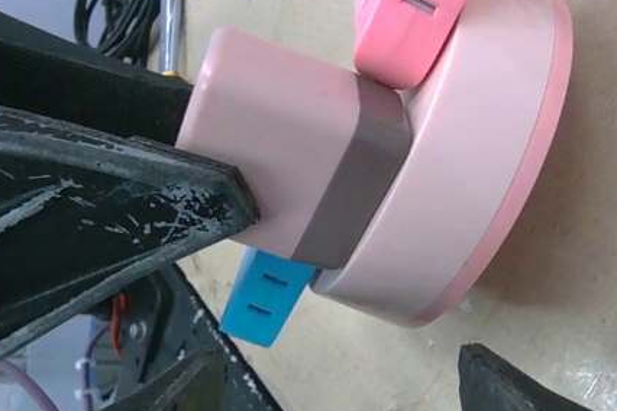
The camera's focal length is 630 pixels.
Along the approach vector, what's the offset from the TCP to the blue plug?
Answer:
28 millimeters
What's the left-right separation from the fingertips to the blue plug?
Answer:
left 19 millimeters
